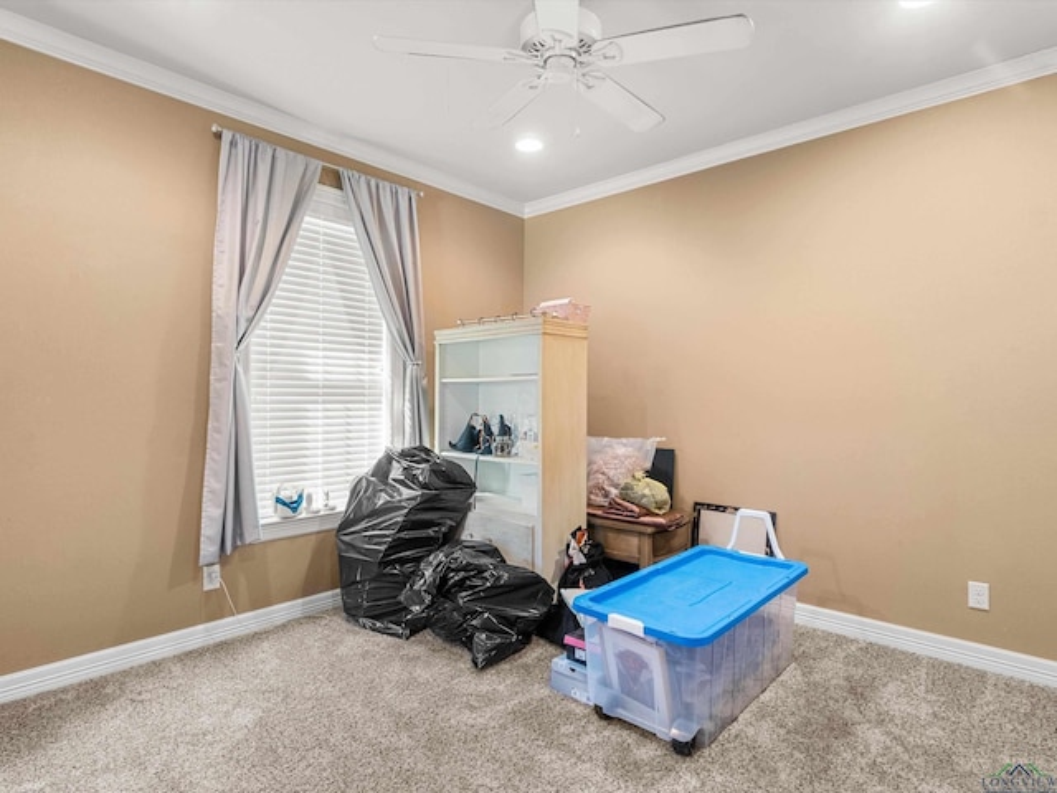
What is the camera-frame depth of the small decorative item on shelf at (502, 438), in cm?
368.0
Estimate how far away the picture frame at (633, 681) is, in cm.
210.4
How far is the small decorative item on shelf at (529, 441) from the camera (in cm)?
356.2
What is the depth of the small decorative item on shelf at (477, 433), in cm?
376.4
